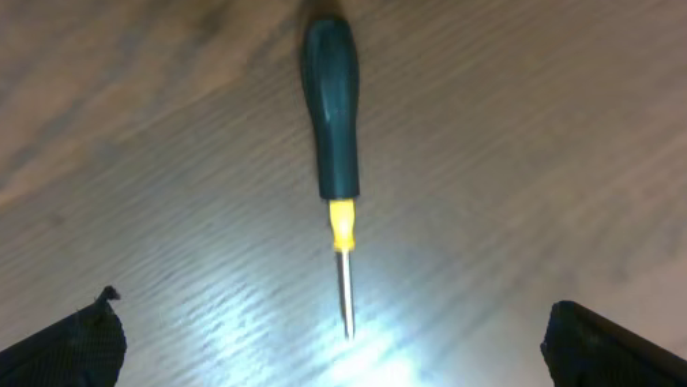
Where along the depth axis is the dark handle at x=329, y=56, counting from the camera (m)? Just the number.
0.175
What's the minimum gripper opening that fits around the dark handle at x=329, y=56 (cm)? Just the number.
1.9
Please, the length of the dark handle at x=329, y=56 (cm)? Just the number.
7.4
